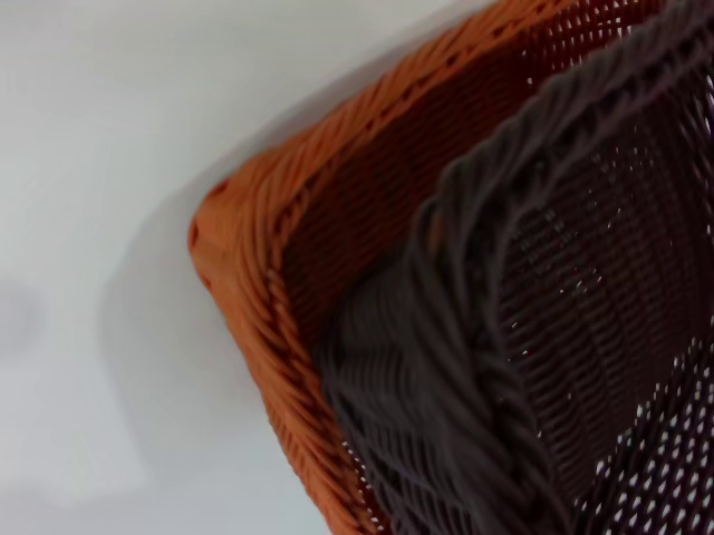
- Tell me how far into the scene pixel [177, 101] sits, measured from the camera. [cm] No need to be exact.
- 24 centimeters
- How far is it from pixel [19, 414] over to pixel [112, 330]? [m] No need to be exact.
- 0.04 meters
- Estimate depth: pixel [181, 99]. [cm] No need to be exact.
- 24 centimeters
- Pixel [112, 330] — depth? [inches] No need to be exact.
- 10 inches
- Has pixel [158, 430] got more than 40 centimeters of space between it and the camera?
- No
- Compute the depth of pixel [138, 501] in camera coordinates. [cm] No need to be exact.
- 27 centimeters
